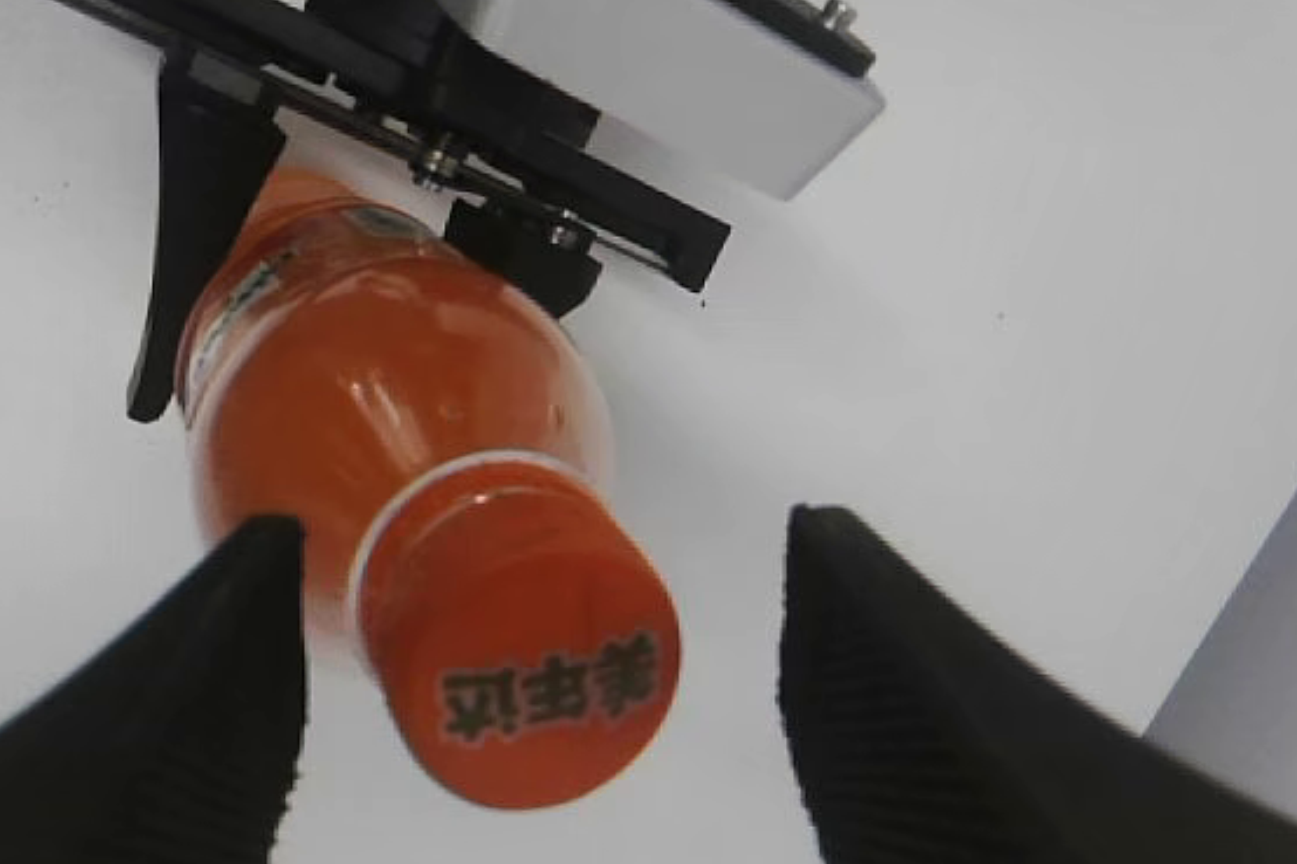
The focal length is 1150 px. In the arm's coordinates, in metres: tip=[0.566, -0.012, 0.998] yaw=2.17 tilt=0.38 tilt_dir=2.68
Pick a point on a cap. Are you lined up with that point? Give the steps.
Cap: at (539, 689)
Going straight down, the gripper lands at: (553, 602)
Error right in the image ≈ -0.006 m
Error up in the image ≈ -0.002 m
Image right, in the arm's axes = (cos(yaw), sin(yaw)) = (cos(2.17), sin(2.17)) = (-0.564, 0.826)
Image up, in the arm's axes = (-sin(yaw), cos(yaw)) = (-0.826, -0.564)
Move = error right * image right + error up * image up = -0.006 * (-0.564, 0.826) + (-0.002) * (-0.826, -0.564) = (0.005, -0.004) m
Target = tip + move = (0.566, -0.012) + (0.005, -0.004) = (0.571, -0.016) m
Length of the move = sqrt(0.005^2 + (-0.004)^2) = 0.006 m
Lined up (within 0.02 m)? 0.006 < 0.02, so yes
